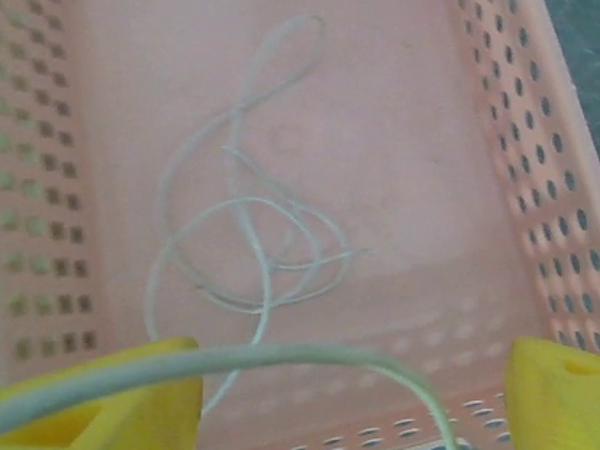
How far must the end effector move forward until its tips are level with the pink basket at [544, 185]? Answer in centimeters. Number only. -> 13.2
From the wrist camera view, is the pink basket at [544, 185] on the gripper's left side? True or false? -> False.
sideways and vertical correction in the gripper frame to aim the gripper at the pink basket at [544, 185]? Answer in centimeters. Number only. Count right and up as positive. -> [7.7, -4.0]
